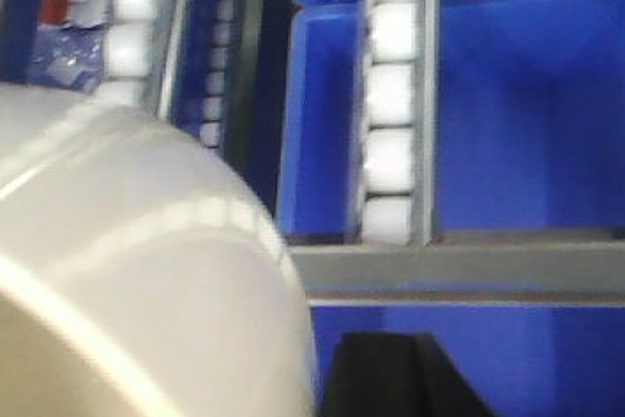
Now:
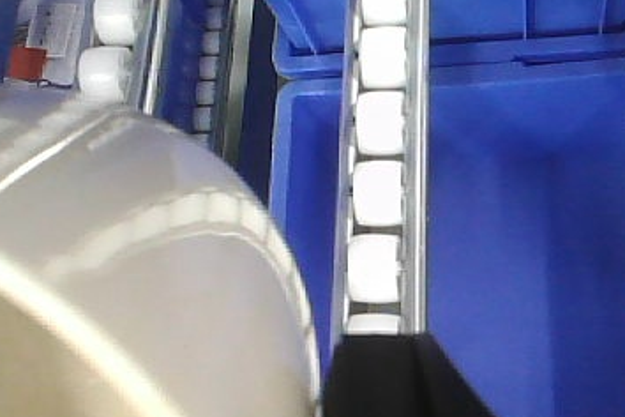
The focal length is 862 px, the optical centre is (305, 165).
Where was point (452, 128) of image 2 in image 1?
[459, 54]
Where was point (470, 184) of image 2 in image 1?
[475, 110]
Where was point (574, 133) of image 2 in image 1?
[575, 57]
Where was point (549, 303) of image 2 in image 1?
[549, 213]
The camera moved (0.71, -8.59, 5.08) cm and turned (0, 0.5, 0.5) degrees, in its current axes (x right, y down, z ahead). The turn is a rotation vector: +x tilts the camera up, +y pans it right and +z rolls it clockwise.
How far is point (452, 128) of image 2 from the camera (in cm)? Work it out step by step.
Match in image 1: (459, 54)
Lens distortion: small
With the camera's turn undone = (459, 54) rotated by (0, -0.5, -0.5) degrees = (450, 53)
Disparity in y = 53 - 128 = -75 px
Pixels from centre = 53 - 165 = -112 px
Depth = (focal length · move down - pixels from centre · move ahead) / disparity = (862 · (-8.59) - (-112) · 5.08) / (-75) = (-7404.58 - (-568.96)) / (-75) = -6835.62 / (-75) = 91.1 cm
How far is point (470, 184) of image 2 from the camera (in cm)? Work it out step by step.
Match in image 1: (475, 110)
Lens distortion: small
With the camera's turn undone = (475, 110) rotated by (0, -0.5, -0.5) degrees = (467, 109)
Disparity in y = 109 - 184 = -75 px
Pixels from centre = 109 - 165 = -56 px
Depth = (focal length · move down - pixels from centre · move ahead) / disparity = (862 · (-8.59) - (-56) · 5.08) / (-75) = (-7404.58 - (-284.48)) / (-75) = -7120.1 / (-75) = 94.9 cm
